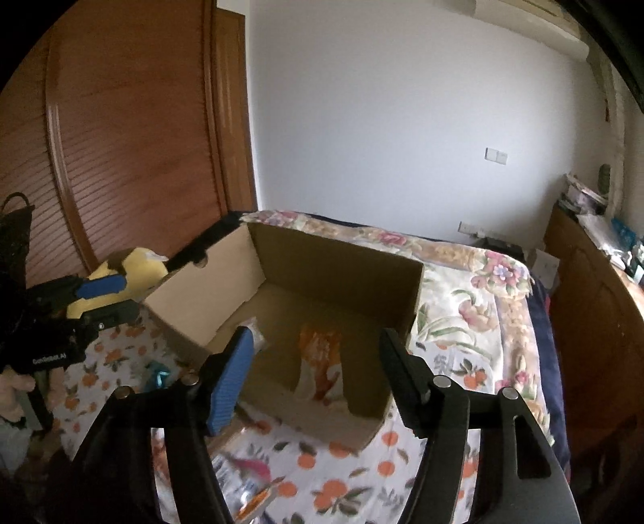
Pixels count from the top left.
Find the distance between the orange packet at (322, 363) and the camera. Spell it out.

thirty-three centimetres

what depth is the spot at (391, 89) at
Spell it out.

one hundred thirty-three centimetres

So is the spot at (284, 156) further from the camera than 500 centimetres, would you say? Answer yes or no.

no

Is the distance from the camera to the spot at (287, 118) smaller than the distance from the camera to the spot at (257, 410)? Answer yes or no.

no

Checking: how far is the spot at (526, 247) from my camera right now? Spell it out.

one hundred forty-seven centimetres

